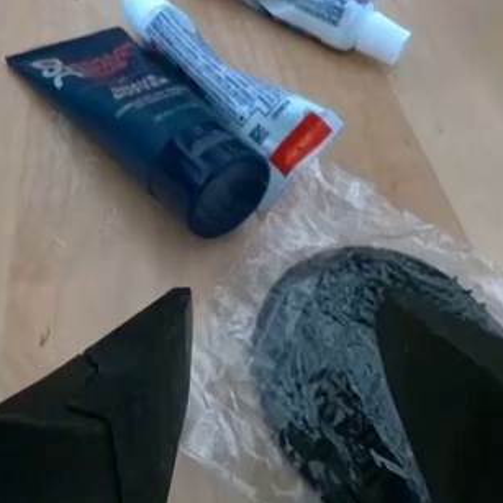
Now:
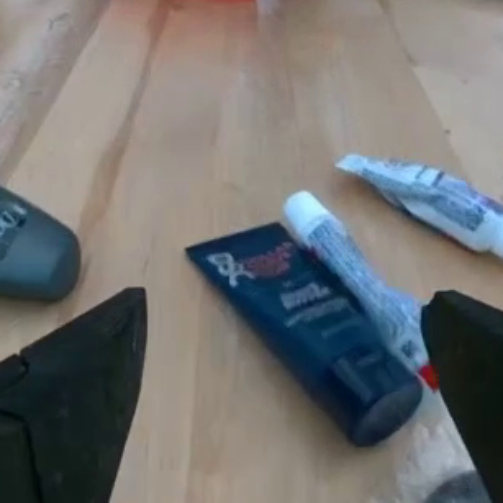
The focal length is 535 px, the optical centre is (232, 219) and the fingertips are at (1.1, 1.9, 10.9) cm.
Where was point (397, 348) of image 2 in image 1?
[244, 133]
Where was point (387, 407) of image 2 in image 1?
[226, 183]
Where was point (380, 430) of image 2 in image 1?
[224, 215]
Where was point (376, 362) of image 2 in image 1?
[214, 141]
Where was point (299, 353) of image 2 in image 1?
[131, 145]
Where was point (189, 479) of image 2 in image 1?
[11, 290]
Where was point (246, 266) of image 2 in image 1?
[76, 68]
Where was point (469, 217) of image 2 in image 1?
[330, 9]
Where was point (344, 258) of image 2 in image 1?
[186, 45]
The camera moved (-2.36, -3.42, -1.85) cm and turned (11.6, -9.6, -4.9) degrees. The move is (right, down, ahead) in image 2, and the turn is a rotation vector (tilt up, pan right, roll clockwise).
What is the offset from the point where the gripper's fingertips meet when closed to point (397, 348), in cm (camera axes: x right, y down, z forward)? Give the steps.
In image 1: (244, 133)
Lens distortion: small
With the camera's turn undone = (244, 133) rotated by (-11.6, 9.6, 4.9) degrees = (337, 247)
Parallax in y = 247 - 348 = -101 px
Pixels from centre = 247 - 219 = 28 px
Depth = (focal length × move down - pixels from centre × move ahead) / parallax = (535 × (-3.42) - 28 × (-1.85)) / (-101) = (-1829.7 - (-51.8)) / (-101) = -1777.9 / (-101) = 17.6 cm
Right of the camera = (x - centre x) × depth / focal length = (397 - 232) × 17.6 / 535 = 5.4 cm
Down from the camera = (y - centre y) × depth / focal length = (348 - 219) × 17.6 / 535 = 4.2 cm
From the fingertips = (right, down, depth) - fingertips = (5.4, 4.2, 17.6) - (1.1, 1.9, 10.9) = (4.3, 2.3, 6.7) cm
Would closing now pinch that exact spot? no
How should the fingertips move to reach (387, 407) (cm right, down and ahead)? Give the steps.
In image 1: (226, 183)
Lens distortion: small
With the camera's turn undone = (226, 183) rotated by (-11.6, 9.6, 4.9) degrees = (315, 296)
Parallax in y = 296 - 407 = -111 px
Pixels from centre = 296 - 219 = 77 px
Depth = (focal length × move down - pixels from centre × move ahead) / parallax = (535 × (-3.42) - 77 × (-1.85)) / (-111) = (-1829.7 - (-142.45)) / (-111) = -1687.25 / (-111) = 15.2 cm
Right of the camera = (x - centre x) × depth / focal length = (387 - 232) × 15.2 / 535 = 4.4 cm
Down from the camera = (y - centre y) × depth / focal length = (407 - 219) × 15.2 / 535 = 5.3 cm
From the fingertips = (right, down, depth) - fingertips = (4.4, 5.3, 15.2) - (1.1, 1.9, 10.9) = (3.3, 3.4, 4.3) cm
Would closing now pinch that exact spot? no
